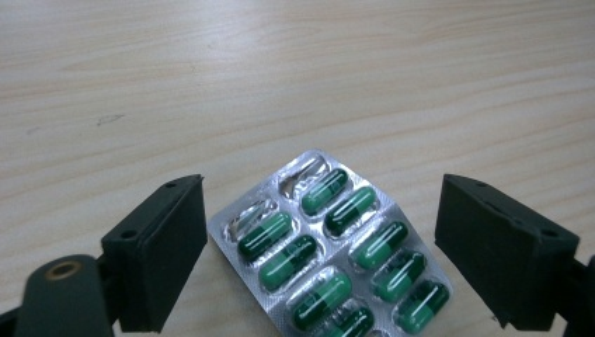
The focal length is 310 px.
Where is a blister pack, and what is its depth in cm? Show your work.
Position in the image: (330, 246)
Opposite edges: (265, 311), (402, 213)
Apparent size = sqrt((402 - 265)**2 + (311 - 213)**2) = 168 px
Physical size ~ 5.6 cm
Distance from the camera = focal length * physical size / apparent size = 310 * 5.6 / 168 = 10.3 cm
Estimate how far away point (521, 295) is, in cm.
6.4
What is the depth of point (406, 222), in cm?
10.4
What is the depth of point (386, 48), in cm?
17.1
